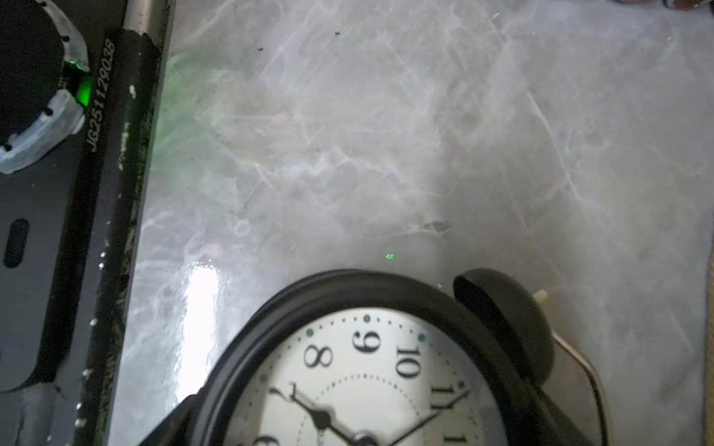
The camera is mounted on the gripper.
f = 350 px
**Question:** I need the actual distance from the spot at column 459, row 23 to the spot at column 15, row 442, not the on-screen one. Give it in cm. Round it. Answer in JSON.
**Answer:** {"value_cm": 23}

**Question:** How far into the scene is the spot at column 459, row 23, counting from the camera in cm? Round it. Answer in JSON.
**Answer:** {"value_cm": 16}

**Question:** Work out which of the spot at column 15, row 442 and the spot at column 657, row 77 is closer to the camera. Answer in JSON.
**Answer:** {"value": "spot at column 15, row 442"}

**Question:** In the actual world, the spot at column 342, row 19 is how far from the spot at column 196, row 19 in cm? Round it. Answer in JSON.
**Answer:** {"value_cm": 6}

**Question:** I need the actual distance from the spot at column 502, row 74 to the spot at column 657, row 77, not the on-screen one. Give it in cm. Round it. Answer in JSON.
**Answer:** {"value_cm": 7}

**Question:** Camera-wise, the spot at column 196, row 19 or the spot at column 128, row 406, which is closer? Answer in JSON.
**Answer:** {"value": "spot at column 128, row 406"}

